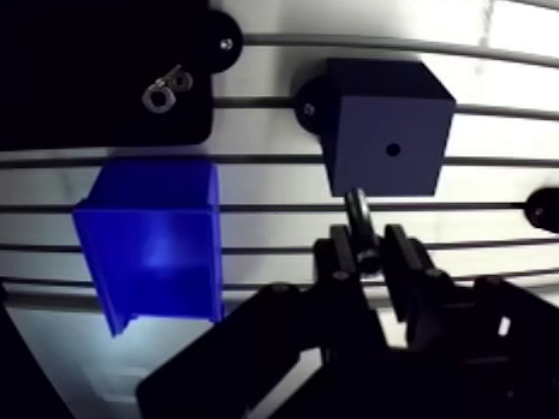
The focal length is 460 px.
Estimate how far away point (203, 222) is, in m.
0.408
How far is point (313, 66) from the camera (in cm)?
32.7
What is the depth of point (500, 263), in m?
0.462
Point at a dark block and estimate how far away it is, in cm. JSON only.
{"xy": [390, 125], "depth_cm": 27.9}
